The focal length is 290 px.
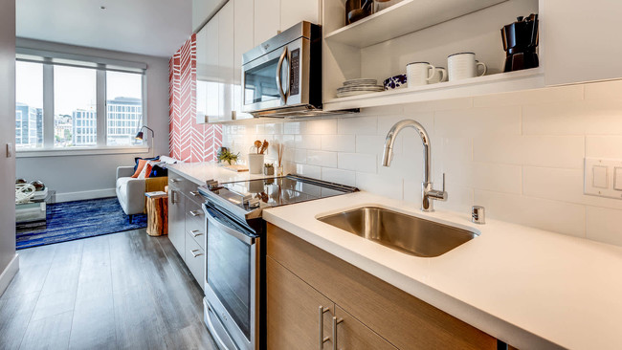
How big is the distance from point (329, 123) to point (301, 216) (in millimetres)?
848

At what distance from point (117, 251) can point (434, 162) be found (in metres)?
3.22

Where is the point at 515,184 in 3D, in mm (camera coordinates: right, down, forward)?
(736, 33, 1043)

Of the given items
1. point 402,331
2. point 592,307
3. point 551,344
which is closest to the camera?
point 551,344

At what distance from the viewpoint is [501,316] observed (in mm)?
509

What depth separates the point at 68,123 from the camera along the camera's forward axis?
5.31m

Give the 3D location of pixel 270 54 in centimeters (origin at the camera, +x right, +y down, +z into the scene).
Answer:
(-23, -69, 166)

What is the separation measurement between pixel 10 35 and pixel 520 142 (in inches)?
141

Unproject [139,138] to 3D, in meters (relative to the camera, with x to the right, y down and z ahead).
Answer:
(-3.23, -0.69, 5.44)

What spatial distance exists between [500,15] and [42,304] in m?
3.13

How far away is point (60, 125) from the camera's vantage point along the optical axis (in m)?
5.24

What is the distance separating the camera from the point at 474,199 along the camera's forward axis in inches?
45.5

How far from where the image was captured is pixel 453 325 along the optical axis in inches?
23.4

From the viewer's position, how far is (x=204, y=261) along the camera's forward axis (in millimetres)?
1966

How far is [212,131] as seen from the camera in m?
3.97

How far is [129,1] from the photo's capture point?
3.50 m

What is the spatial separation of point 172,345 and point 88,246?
2.20 metres

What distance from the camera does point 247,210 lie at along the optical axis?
1235 millimetres

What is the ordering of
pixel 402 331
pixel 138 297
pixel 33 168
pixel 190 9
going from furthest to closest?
pixel 33 168, pixel 190 9, pixel 138 297, pixel 402 331

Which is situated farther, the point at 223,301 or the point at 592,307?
the point at 223,301

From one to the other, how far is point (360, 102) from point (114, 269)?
267 cm

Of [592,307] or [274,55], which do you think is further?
[274,55]

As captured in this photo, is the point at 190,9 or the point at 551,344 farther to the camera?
the point at 190,9
